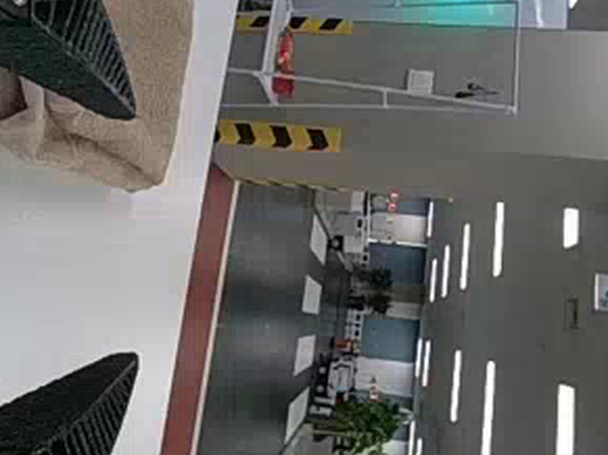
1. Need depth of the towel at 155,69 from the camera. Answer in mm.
449 mm
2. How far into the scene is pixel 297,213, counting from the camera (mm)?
5718 mm
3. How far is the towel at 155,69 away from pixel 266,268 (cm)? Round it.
401 cm
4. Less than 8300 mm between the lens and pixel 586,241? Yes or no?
Yes
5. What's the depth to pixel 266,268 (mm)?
4411 mm
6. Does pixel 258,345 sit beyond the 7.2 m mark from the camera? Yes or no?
No
